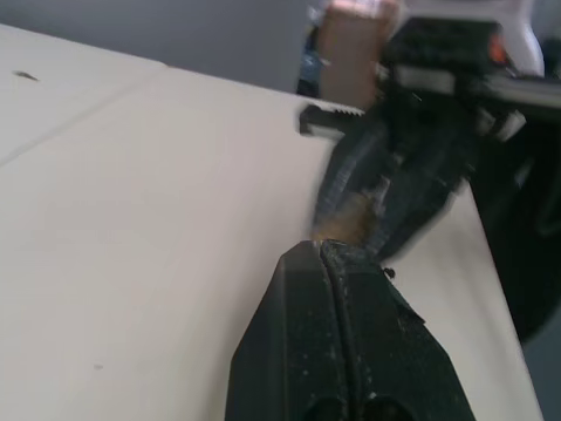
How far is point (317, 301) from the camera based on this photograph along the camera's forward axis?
71 mm

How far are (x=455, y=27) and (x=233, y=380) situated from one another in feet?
0.472

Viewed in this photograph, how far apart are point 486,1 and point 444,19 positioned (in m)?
0.014

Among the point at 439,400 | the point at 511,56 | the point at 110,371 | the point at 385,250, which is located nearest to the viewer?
the point at 439,400

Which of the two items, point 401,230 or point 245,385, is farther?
point 401,230

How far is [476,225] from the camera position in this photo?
16.26 inches

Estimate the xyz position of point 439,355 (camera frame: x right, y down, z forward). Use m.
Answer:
(0.022, 0.020, 0.064)

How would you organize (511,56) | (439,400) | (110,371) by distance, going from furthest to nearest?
1. (110,371)
2. (511,56)
3. (439,400)

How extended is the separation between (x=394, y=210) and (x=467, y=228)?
30.5 cm

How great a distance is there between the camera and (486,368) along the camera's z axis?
266 millimetres

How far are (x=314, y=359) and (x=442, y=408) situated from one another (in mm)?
17

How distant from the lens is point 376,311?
0.226 feet

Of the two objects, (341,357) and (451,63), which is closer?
(341,357)

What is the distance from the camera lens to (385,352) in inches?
2.49

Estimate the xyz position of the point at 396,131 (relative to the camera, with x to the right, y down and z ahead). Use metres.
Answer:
(0.040, -0.027, 0.161)

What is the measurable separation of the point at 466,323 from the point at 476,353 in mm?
25

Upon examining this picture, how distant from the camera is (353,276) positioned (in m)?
0.075

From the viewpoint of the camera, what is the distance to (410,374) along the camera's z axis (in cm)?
6.1

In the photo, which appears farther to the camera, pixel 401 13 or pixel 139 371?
pixel 139 371

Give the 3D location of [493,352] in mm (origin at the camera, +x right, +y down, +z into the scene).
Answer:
(130, 86, 278)

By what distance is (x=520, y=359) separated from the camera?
27.8 cm

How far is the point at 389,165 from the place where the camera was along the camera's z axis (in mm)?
159
